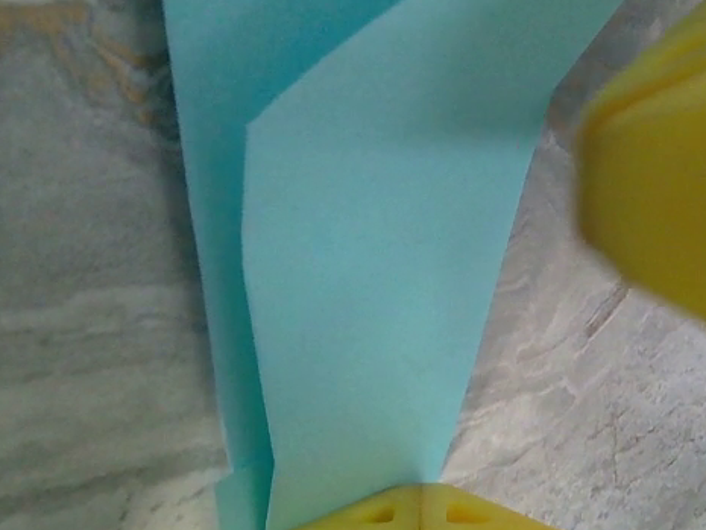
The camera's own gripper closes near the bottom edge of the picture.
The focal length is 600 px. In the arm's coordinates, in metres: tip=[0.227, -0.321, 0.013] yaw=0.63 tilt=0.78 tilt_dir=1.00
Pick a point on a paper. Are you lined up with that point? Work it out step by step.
Paper: pixel (386, 154)
Where the gripper would land if it went straight down: (403, 513)
Offset right in the image ≈ -0.006 m
Offset up in the image ≈ 0.055 m
Image right, in the arm's axes = (cos(yaw), sin(yaw)) = (cos(0.63), sin(0.63)) = (0.808, 0.589)
Image up, in the arm's axes = (-sin(yaw), cos(yaw)) = (-0.589, 0.808)
Move = offset right * image right + offset up * image up = -0.006 * (0.808, 0.589) + 0.055 * (-0.589, 0.808) = (-0.037, 0.041) m
Goal = tip + move = (0.227, -0.321) + (-0.037, 0.041) = (0.190, -0.280) m
Length of the move = sqrt((-0.037)^2 + 0.041^2) = 0.055 m
Lined up (within 0.02 m)? 0.055 >= 0.02, so no
